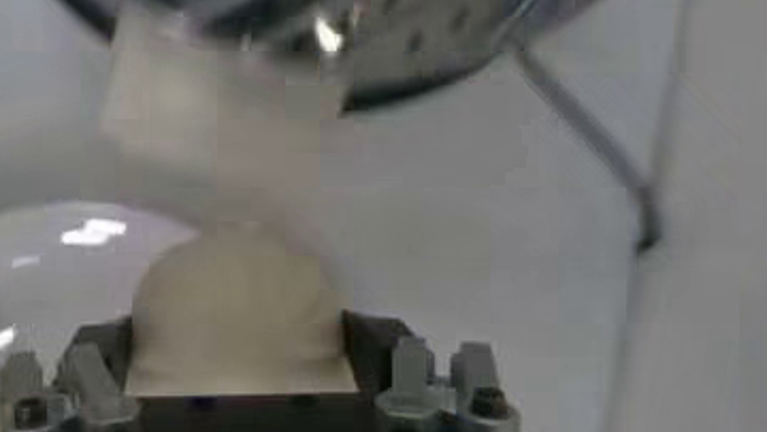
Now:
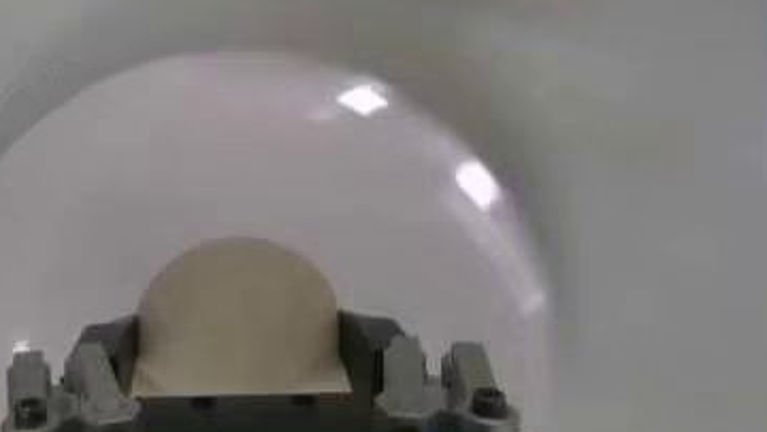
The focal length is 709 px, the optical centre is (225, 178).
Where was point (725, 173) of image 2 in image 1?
[480, 286]
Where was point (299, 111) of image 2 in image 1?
[115, 255]
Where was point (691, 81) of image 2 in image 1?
[447, 212]
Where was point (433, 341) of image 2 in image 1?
out of view
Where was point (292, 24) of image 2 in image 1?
[111, 181]
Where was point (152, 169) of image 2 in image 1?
out of view
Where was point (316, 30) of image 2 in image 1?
[131, 185]
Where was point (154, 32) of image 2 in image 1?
out of view
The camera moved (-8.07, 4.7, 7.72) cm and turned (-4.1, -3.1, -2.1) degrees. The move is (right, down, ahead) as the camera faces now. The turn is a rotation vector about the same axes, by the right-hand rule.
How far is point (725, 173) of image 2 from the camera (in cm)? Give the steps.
Match in image 1: (480, 286)
Lens distortion: small
With the camera's turn undone = (480, 286) rotated by (4.1, 3.1, 2.1) degrees = (518, 246)
Disparity in x = 518 − 725 = -207 px
Pixels from centre = 518 − 225 = 293 px
Depth = (focal length × move right − pixels from centre × move ahead) ÷ disparity = (709 × (-8.07) − 293 × 7.72) ÷ (-207) = (-5721.63 − 2261.96) ÷ (-207) = -7983.59 ÷ (-207) = 38.6 cm
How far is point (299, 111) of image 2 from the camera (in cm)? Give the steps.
Match in image 1: (115, 255)
Lens distortion: small
With the camera's turn undone = (115, 255) rotated by (4.1, 3.1, 2.1) degrees = (153, 200)
Disparity in x = 153 − 299 = -146 px
Pixels from centre = 153 − 225 = -72 px
Depth = (focal length × move right − pixels from centre × move ahead) ÷ disparity = (709 × (-8.07) − (-72) × 7.72) ÷ (-146) = (-5721.63 − (-555.84)) ÷ (-146) = -5165.79 ÷ (-146) = 35.4 cm
